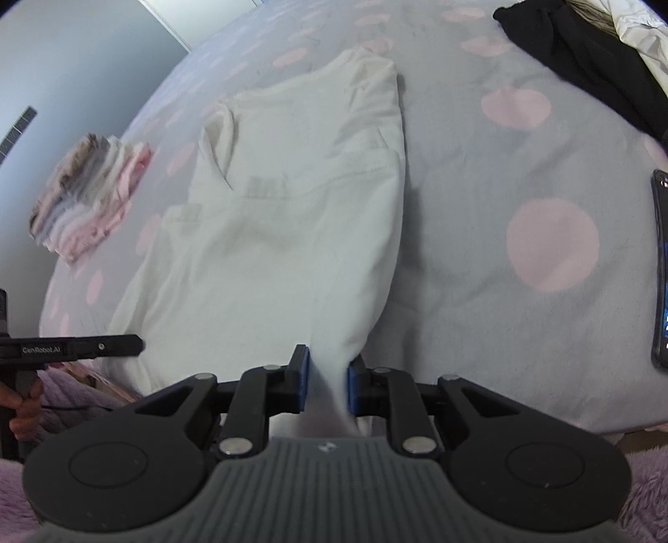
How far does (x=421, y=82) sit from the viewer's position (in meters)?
0.290

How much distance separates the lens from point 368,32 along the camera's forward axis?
0.411 metres

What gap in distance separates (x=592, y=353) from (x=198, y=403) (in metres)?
0.199

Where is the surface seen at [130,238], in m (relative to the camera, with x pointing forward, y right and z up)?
(0.435, -0.322, 0.070)

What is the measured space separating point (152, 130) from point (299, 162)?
2.292 ft

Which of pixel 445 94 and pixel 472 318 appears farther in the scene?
pixel 445 94

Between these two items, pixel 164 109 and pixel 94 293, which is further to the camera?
pixel 164 109

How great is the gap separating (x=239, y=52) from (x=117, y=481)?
96.3 centimetres

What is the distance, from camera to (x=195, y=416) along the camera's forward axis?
65 millimetres

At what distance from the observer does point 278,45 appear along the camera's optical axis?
561 mm

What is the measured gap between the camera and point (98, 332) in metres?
0.380

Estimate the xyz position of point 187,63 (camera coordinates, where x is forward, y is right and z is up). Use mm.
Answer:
(1036, -624, 965)

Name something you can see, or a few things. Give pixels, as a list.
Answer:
- phone [660, 267]

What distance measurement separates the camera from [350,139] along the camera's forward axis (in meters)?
0.244

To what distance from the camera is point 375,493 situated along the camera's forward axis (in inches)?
1.69

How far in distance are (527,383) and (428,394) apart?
107 millimetres

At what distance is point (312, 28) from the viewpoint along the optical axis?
0.536m

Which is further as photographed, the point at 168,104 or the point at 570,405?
the point at 168,104
